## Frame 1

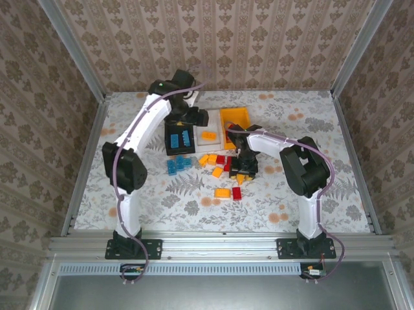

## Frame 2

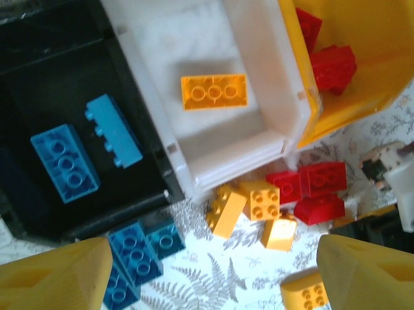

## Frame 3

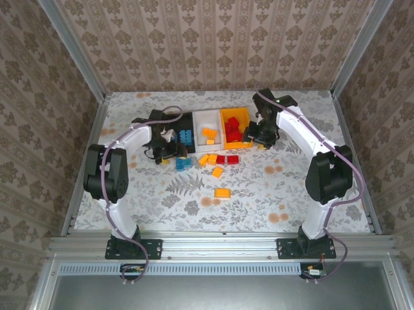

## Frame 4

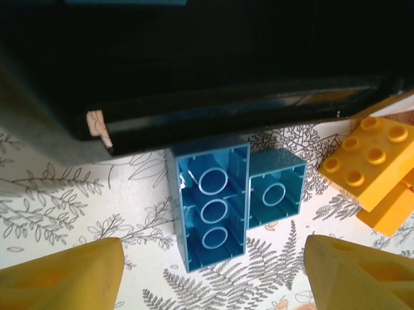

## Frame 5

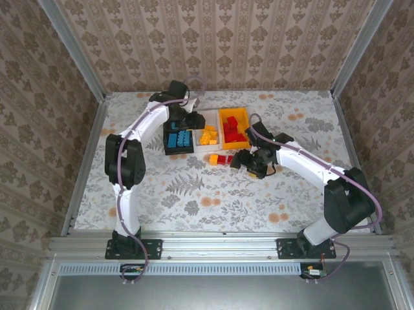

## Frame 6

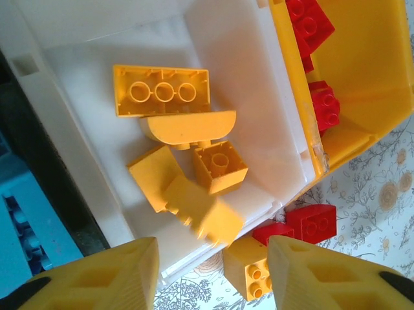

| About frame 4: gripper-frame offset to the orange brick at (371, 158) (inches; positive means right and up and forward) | [3.4, 0.5, 2.0] |
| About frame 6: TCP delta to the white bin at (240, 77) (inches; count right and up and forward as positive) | [0.7, 1.8, 4.0] |
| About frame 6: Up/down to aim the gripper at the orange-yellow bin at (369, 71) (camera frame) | up |
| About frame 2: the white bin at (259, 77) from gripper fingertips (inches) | 7.6 |
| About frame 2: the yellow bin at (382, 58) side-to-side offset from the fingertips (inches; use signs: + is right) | 6.7 |
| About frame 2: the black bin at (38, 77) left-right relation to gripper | left |
